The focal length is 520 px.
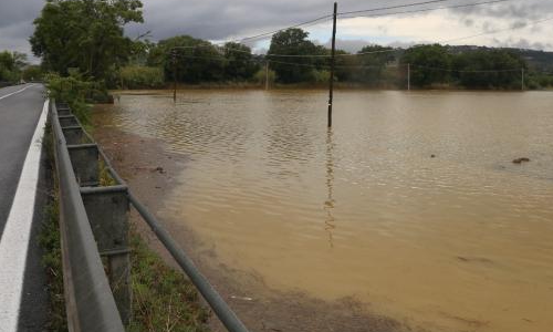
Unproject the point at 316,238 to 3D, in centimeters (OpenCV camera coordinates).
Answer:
(65, 117, 846)

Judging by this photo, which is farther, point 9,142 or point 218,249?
point 9,142

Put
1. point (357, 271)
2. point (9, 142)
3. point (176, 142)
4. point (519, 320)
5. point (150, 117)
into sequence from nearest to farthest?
point (519, 320)
point (357, 271)
point (9, 142)
point (176, 142)
point (150, 117)

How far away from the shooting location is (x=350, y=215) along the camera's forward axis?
990 cm

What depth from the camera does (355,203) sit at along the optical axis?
10848mm

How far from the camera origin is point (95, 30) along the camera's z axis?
44071 millimetres

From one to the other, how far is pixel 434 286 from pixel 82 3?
151 ft

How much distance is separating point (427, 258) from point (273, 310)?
2.94 m

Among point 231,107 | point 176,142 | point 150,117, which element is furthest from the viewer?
point 231,107

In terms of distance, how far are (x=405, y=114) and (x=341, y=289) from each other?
34353 mm

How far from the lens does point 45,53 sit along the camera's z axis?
69328 millimetres

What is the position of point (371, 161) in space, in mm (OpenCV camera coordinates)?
(2974, -166, 16473)

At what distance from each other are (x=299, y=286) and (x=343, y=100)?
58009mm

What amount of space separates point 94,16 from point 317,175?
3912 centimetres

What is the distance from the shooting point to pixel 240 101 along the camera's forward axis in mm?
55286

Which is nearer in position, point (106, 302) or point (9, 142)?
point (106, 302)

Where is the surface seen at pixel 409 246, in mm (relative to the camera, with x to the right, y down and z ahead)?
(2077, 1249, 8243)

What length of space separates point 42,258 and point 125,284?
5.69 feet

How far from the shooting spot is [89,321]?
184 centimetres

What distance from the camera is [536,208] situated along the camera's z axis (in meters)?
10.9

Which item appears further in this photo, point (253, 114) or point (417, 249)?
point (253, 114)

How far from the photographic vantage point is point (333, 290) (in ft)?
21.3

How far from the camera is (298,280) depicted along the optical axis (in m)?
6.78
